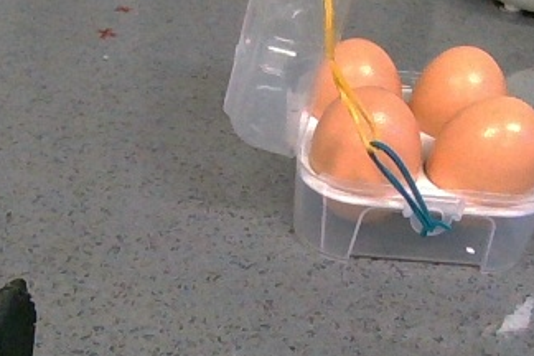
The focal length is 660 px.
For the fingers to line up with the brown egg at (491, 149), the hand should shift 8 centimetres right.
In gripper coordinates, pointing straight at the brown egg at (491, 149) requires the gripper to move down.
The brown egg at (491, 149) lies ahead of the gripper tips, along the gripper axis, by 13 centimetres.
